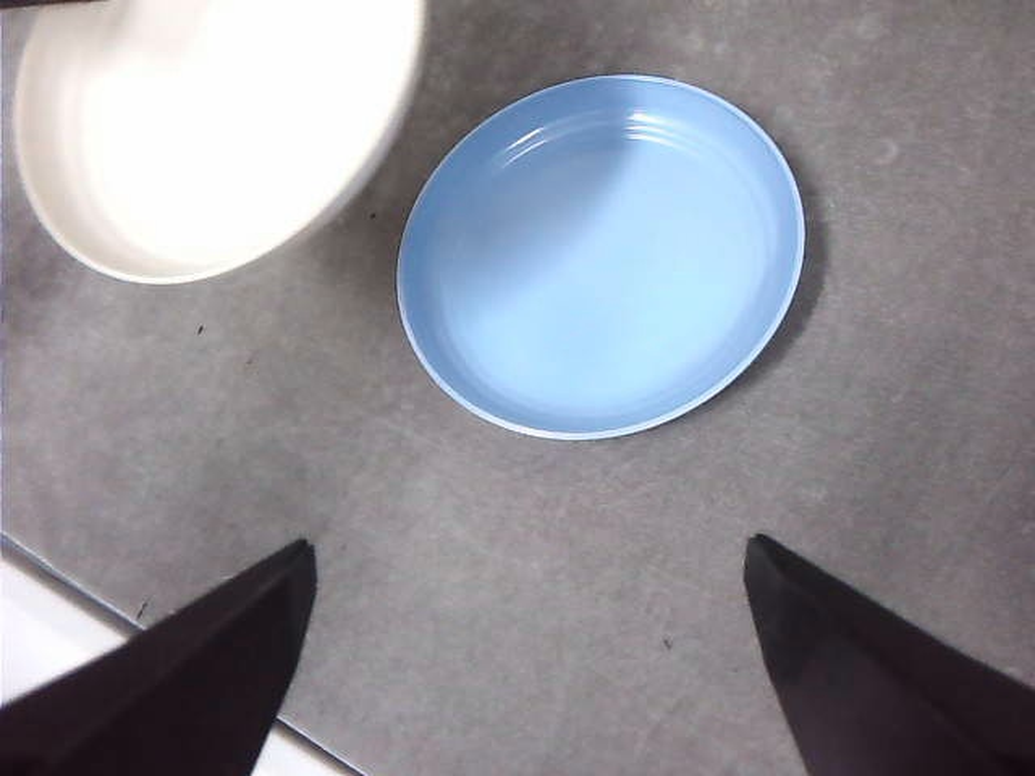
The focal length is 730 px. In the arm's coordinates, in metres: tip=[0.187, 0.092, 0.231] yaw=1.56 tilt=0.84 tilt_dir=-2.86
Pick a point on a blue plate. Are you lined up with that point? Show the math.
Blue plate: at (602, 251)
Spot straight below the gripper: (678, 655)
Offset right in the image ≈ -0.023 m
Offset up in the image ≈ 0.195 m
Image right, in the arm's axes = (cos(yaw), sin(yaw)) = (cos(1.56), sin(1.56)) = (0.011, 1.000)
Image up, in the arm's axes = (-sin(yaw), cos(yaw)) = (-1.000, 0.011)
Move = offset right * image right + offset up * image up = -0.023 * (0.011, 1.000) + 0.195 * (-1.000, 0.011) = (-0.195, -0.021) m
Goal = tip + move = (0.187, 0.092) + (-0.195, -0.021) = (-0.008, 0.071) m
Length of the move = sqrt((-0.195)^2 + (-0.021)^2) = 0.196 m
Lined up (within 0.02 m)? 0.196 >= 0.02, so no
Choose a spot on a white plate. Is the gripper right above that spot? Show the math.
White plate: at (211, 122)
Spot straight below the gripper: (678, 655)
Offset right in the image ≈ -0.193 m
Offset up in the image ≈ 0.235 m
Image right, in the arm's axes = (cos(yaw), sin(yaw)) = (cos(1.56), sin(1.56)) = (0.011, 1.000)
Image up, in the arm's axes = (-sin(yaw), cos(yaw)) = (-1.000, 0.011)
Move = offset right * image right + offset up * image up = -0.193 * (0.011, 1.000) + 0.235 * (-1.000, 0.011) = (-0.237, -0.190) m
Goal = tip + move = (0.187, 0.092) + (-0.237, -0.190) = (-0.050, -0.098) m
Length of the move = sqrt((-0.237)^2 + (-0.190)^2) = 0.304 m
Lined up (within 0.02 m)? 0.304 >= 0.02, so no
